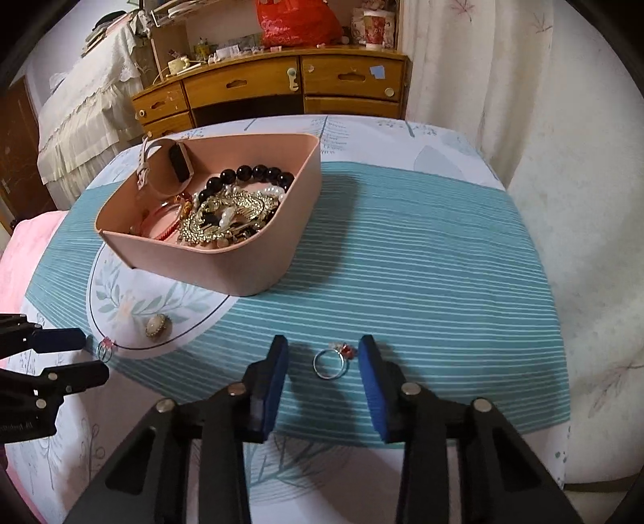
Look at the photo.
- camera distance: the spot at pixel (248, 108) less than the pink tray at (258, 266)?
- no
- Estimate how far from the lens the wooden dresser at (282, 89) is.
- approximately 672 millimetres
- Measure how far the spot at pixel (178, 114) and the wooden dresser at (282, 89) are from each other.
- approximately 489 millimetres
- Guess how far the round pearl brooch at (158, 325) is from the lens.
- approximately 134 millimetres
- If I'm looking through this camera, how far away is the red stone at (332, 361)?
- approximately 126 millimetres
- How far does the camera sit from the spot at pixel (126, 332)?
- approximately 136 millimetres
